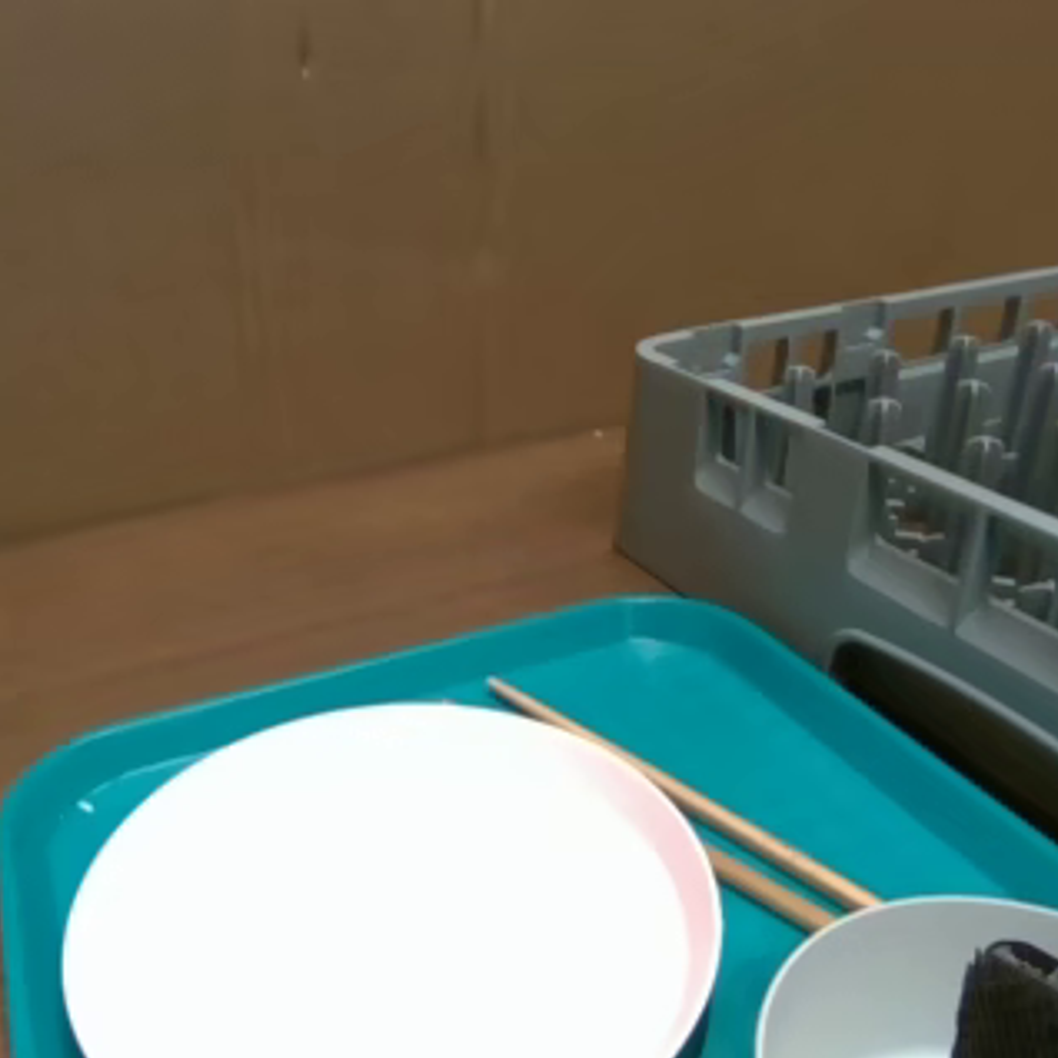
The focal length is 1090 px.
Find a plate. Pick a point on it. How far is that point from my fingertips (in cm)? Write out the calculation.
Where the fingertips would meet: at (436, 984), depth ~ 9.5 cm
Plate: at (394, 929), depth ~ 32.4 cm
Ahead = object depth - fingertip depth = 32.4 - 9.5 = 22.9 cm
Right of the fingertips ~ -1.5 cm
Down from the fingertips ~ 6.5 cm
Straight-line distance = sqrt(ahead**2 + right**2 + down**2) = sqrt(22.9**2 + (-1.5)**2 + 6.5**2) = 23.9 cm
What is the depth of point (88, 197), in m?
0.531
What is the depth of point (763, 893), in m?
0.331
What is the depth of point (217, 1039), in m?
0.288
